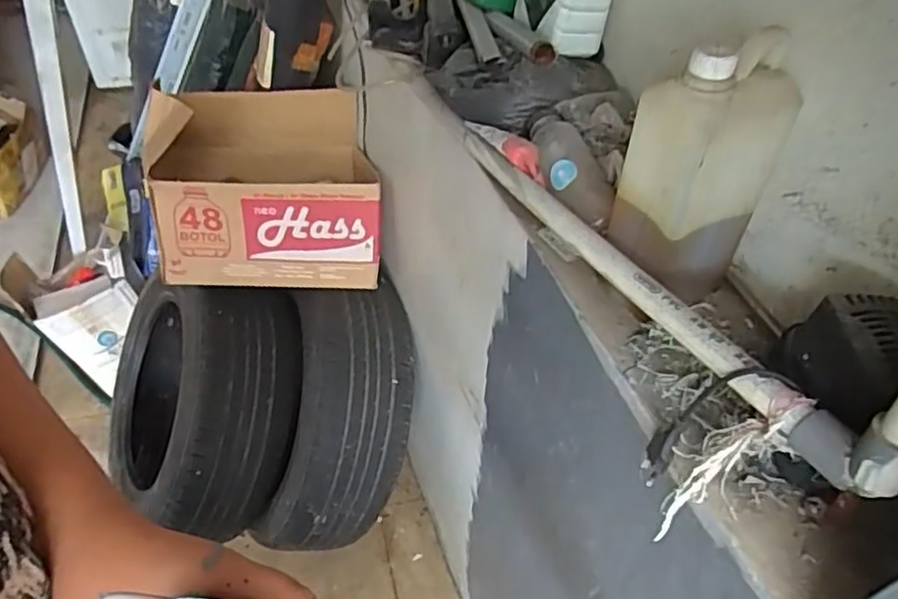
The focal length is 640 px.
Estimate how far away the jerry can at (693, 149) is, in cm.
48.3
